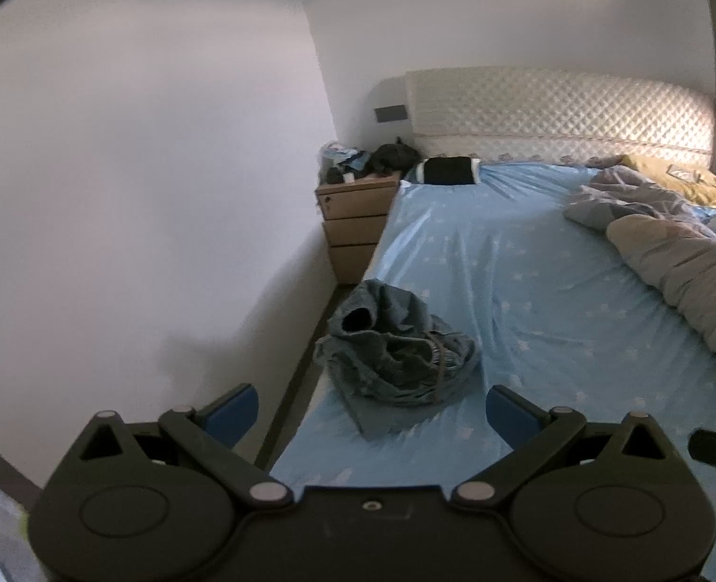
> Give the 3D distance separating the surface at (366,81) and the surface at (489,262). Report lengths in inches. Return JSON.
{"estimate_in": 49.5}
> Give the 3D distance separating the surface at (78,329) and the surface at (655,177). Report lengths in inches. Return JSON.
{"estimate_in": 80.7}
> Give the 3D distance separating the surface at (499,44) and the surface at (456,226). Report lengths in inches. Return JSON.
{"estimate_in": 41.0}
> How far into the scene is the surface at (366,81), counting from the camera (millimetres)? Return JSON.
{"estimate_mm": 1600}
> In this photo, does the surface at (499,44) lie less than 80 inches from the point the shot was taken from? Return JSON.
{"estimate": true}
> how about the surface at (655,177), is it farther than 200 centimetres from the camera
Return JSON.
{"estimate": false}
